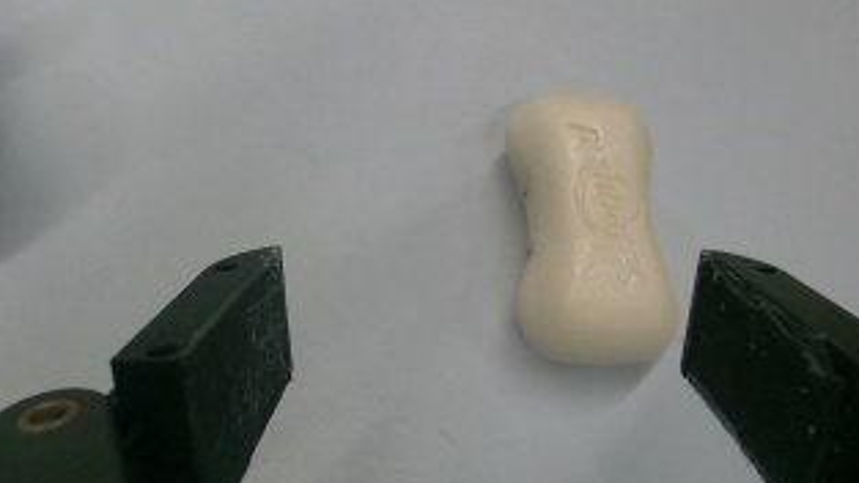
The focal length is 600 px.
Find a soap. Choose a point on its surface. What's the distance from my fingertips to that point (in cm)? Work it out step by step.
Where the fingertips would meet: pixel (476, 276), depth ≈ 10.8 cm
Soap: pixel (588, 229), depth ≈ 18.1 cm
Ahead = object depth - fingertip depth = 18.1 - 10.8 = 7.3 cm
Right of the fingertips ≈ 3.7 cm
Down from the fingertips ≈ -1.8 cm
Total distance = √(ahead² + right² + down²) = √(7.3² + 3.7² + (-1.8)²) = 8.4 cm
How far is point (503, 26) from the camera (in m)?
0.24
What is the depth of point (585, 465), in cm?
18.9
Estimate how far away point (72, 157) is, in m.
0.20
